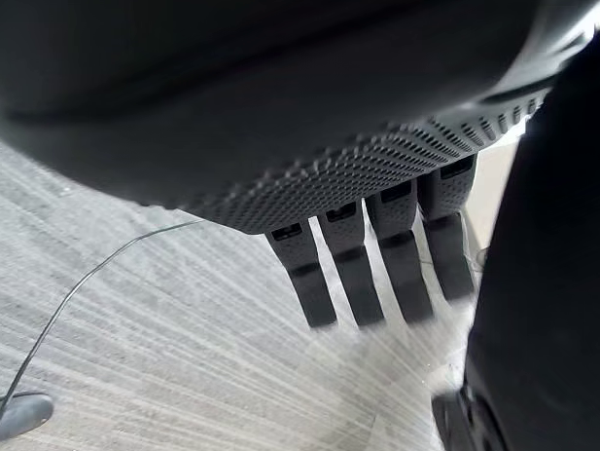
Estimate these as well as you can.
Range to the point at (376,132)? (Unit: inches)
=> The point at (376,132) sits about 2.4 inches away.
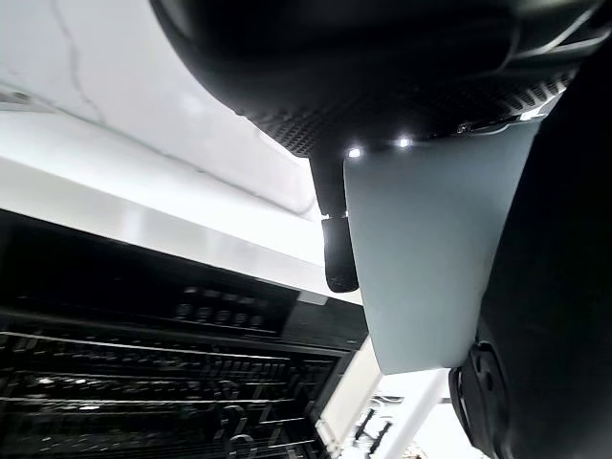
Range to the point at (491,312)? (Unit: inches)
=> The point at (491,312) sits about 3.3 inches away.
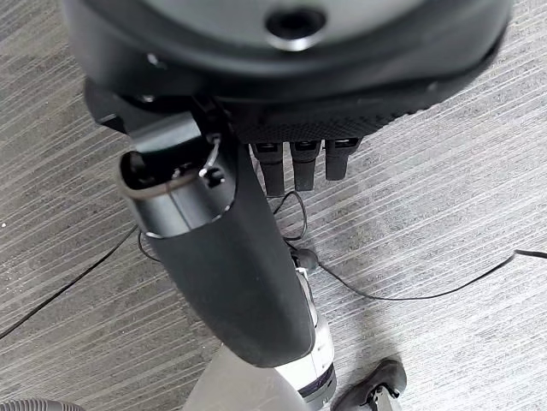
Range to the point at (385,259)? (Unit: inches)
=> The point at (385,259) sits about 22.5 inches away.
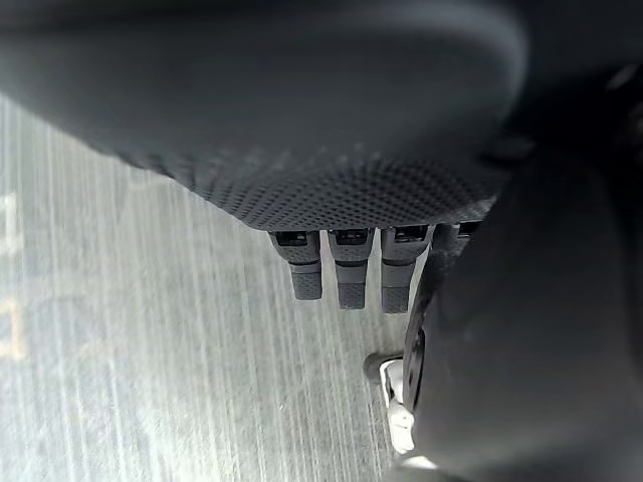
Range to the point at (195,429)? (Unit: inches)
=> The point at (195,429) sits about 22.1 inches away.
